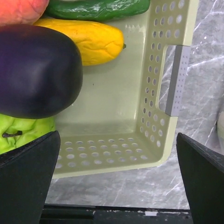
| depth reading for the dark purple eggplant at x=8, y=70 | 14cm. |
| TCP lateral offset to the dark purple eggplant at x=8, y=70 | Left 8cm. |
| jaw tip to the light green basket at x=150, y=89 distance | 14cm. |
